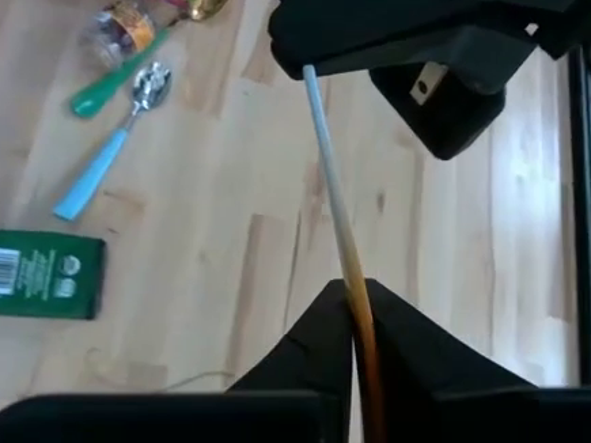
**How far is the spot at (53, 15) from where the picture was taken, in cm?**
37.7 cm.

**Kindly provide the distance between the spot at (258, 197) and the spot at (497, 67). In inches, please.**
11.1 in.

